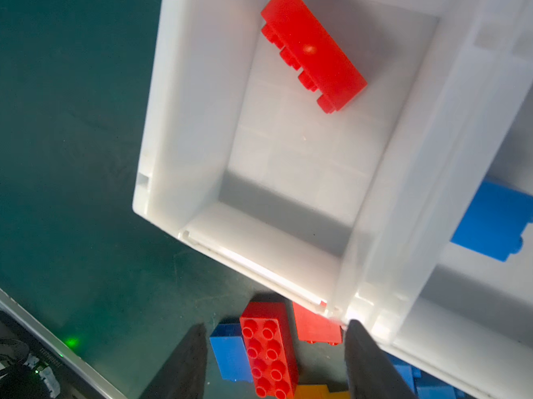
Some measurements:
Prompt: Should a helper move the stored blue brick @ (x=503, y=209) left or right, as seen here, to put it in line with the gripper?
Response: Left

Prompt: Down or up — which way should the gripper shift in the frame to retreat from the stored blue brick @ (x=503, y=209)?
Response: Down

